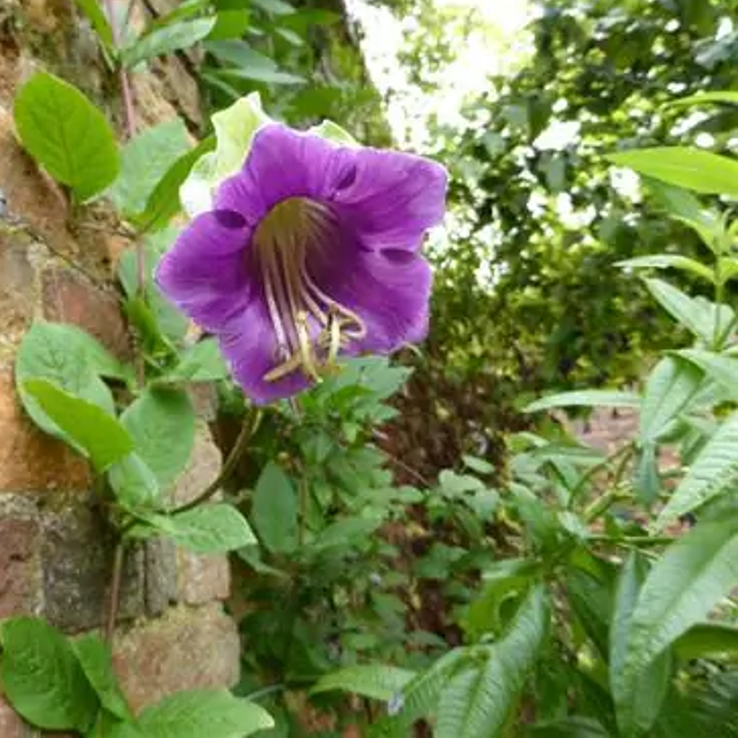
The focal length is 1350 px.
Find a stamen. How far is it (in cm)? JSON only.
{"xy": [301, 291], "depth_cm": 33.0}
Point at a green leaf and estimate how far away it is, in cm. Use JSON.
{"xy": [66, 135], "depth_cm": 35.5}
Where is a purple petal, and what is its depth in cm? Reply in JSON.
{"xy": [285, 171], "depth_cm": 29.9}
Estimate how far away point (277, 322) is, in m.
0.322
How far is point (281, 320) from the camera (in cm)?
32.5
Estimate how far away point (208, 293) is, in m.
0.317
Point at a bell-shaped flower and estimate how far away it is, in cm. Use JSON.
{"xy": [303, 249], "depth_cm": 33.1}
